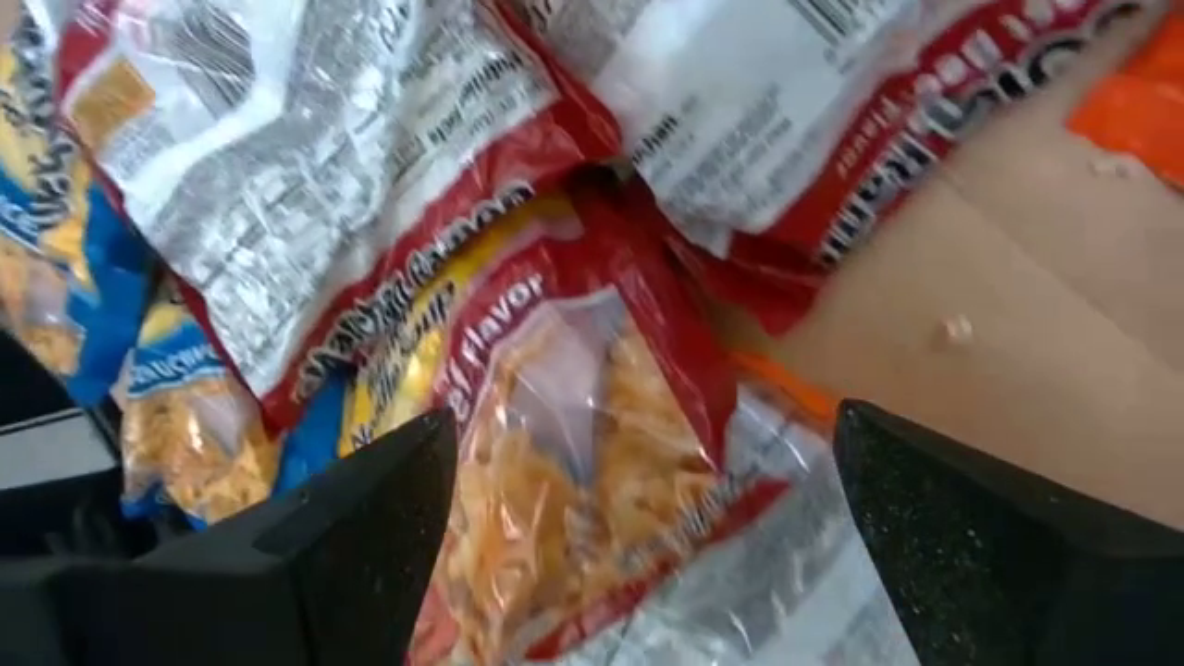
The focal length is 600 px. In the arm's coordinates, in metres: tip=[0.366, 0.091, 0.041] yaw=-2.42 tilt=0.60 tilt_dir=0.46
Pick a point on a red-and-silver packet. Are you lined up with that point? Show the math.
Red-and-silver packet: pixel (592, 417)
Going straight down, the gripper lands at: (682, 415)
Gap right in the image ≈ -0.016 m
Gap up in the image ≈ -0.002 m
Image right, in the arm's axes = (cos(yaw), sin(yaw)) = (cos(-2.42), sin(-2.42)) = (-0.751, -0.661)
Image up, in the arm's axes = (-sin(yaw), cos(yaw)) = (0.661, -0.751)
Move = gap right * image right + gap up * image up = -0.016 * (-0.751, -0.661) + (-0.002) * (0.661, -0.751) = (0.011, 0.012) m
Goal = tip + move = (0.366, 0.091) + (0.011, 0.012) = (0.377, 0.103) m
Distance to move = sqrt(0.011^2 + 0.012^2) = 0.016 m
Lined up (within 0.02 m)? 0.016 < 0.02, so yes
